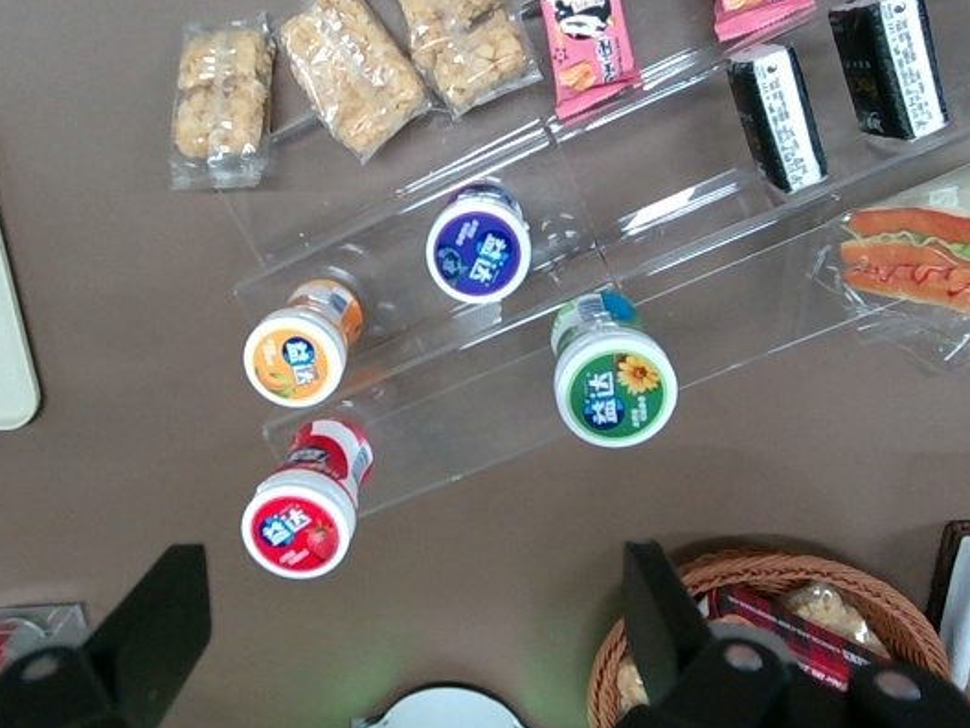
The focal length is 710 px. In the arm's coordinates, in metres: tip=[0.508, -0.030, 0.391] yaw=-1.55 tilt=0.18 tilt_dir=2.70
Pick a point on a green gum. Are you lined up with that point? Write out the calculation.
Green gum: at (616, 385)
Spot straight below the gripper: (484, 283)
Gap right in the picture ≈ 0.063 m
Gap up in the picture ≈ -0.031 m
Picture right, in the arm's axes = (cos(yaw), sin(yaw)) = (cos(-1.55), sin(-1.55)) = (0.021, -1.000)
Picture up, in the arm's axes = (-sin(yaw), cos(yaw)) = (1.000, 0.021)
Move = gap right × picture right + gap up × picture up = 0.063 × (0.021, -1.000) + (-0.031) × (1.000, 0.021) = (-0.030, -0.064) m
Target = tip + move = (0.508, -0.030) + (-0.030, -0.064) = (0.478, -0.094) m
Distance to move = √((-0.030)² + (-0.064)²) = 0.071 m
Lined up (within 0.02 m)? 0.071 ≥ 0.02, so no
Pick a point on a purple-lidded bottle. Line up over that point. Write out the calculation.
Purple-lidded bottle: at (478, 249)
Spot straight below the gripper: (484, 283)
Gap right in the picture ≈ -0.003 m
Gap up in the picture ≈ 0.019 m
Picture right, in the arm's axes = (cos(yaw), sin(yaw)) = (cos(-1.55), sin(-1.55)) = (0.021, -1.000)
Picture up, in the arm's axes = (-sin(yaw), cos(yaw)) = (1.000, 0.021)
Move = gap right × picture right + gap up × picture up = -0.003 × (0.021, -1.000) + 0.019 × (1.000, 0.021) = (0.019, 0.003) m
Target = tip + move = (0.508, -0.030) + (0.019, 0.003) = (0.527, -0.027) m
Distance to move = √(0.019² + 0.003²) = 0.019 m
Lined up already (within 0.02 m)? 0.019 < 0.02, so yes
